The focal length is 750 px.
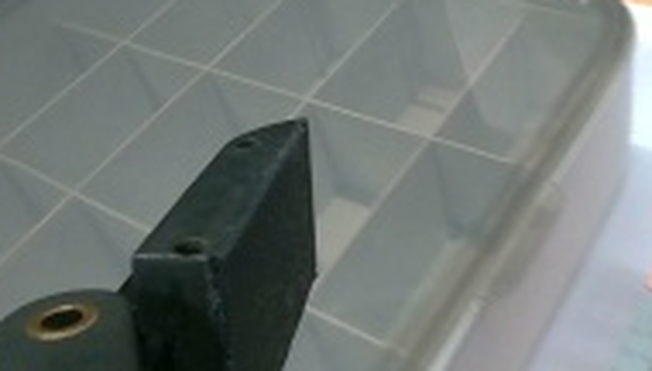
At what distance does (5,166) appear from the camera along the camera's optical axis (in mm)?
347

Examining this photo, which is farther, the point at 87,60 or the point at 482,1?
the point at 87,60

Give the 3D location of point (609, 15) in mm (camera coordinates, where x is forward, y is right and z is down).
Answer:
(254, 103, -61)

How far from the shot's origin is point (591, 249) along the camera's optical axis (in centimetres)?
28.7

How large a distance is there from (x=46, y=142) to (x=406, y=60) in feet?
0.537

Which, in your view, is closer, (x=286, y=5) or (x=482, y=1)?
(x=482, y=1)

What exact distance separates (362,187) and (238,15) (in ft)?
0.439

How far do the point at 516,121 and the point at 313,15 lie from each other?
0.412 feet

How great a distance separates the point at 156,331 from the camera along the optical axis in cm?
7.5

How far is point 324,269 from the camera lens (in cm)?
25.9

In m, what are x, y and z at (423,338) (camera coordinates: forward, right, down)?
(0.200, 0.027, 0.040)

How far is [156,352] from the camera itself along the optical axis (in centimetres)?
7.4

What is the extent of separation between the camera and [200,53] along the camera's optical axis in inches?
14.18

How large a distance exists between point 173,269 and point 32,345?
0.013 meters

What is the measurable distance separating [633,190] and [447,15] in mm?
109

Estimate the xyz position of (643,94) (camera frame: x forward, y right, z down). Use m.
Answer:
(0.332, 0.150, -0.043)

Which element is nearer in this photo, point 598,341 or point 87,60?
point 598,341

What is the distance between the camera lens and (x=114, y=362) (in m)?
0.066

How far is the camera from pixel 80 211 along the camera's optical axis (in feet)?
1.032

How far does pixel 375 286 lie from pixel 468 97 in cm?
8.5

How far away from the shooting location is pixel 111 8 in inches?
15.89

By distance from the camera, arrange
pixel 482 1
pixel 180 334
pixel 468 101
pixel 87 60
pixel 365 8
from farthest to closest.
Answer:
1. pixel 87 60
2. pixel 365 8
3. pixel 482 1
4. pixel 468 101
5. pixel 180 334

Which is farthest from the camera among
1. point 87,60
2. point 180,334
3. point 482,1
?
point 87,60
